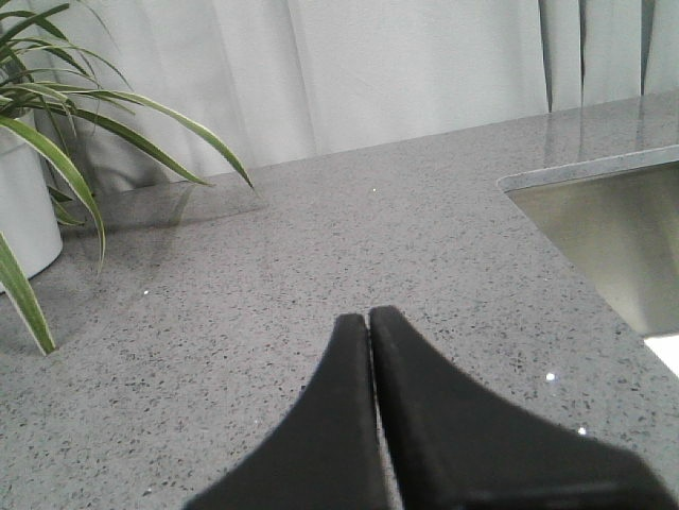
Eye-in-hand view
The spot at pixel (x=474, y=45) has a depth from the camera of 59.1 cm.
The spot at pixel (x=538, y=17) has a depth from the camera of 57.9 cm.
The spot at pixel (x=22, y=425) has a depth from the camera of 27.9 cm.
The spot at pixel (x=457, y=334) has a depth from the camera of 28.1 cm.
The spot at pixel (x=192, y=163) has a depth from the camera of 65.1 cm.
